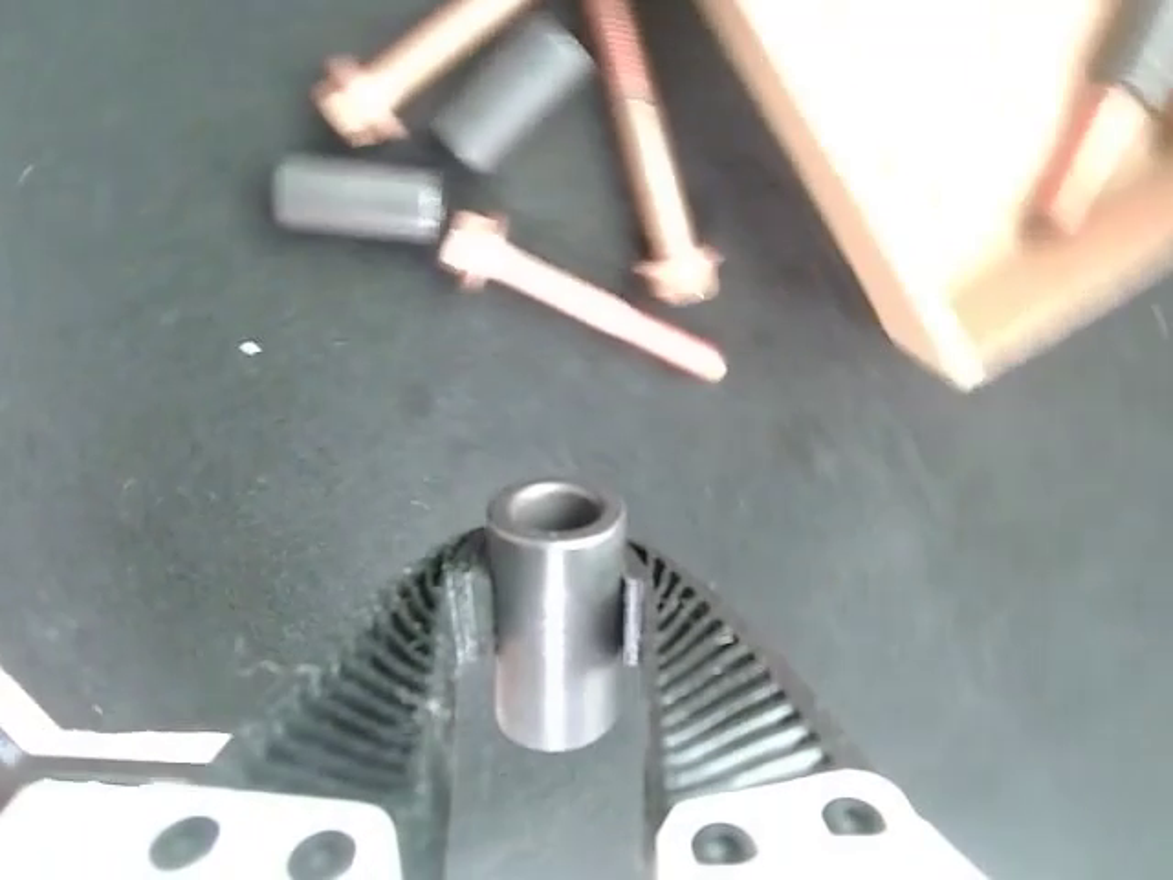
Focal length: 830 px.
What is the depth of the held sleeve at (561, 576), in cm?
12.3
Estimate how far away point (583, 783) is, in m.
0.27
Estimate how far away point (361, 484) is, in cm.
23.4
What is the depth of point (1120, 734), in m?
0.29
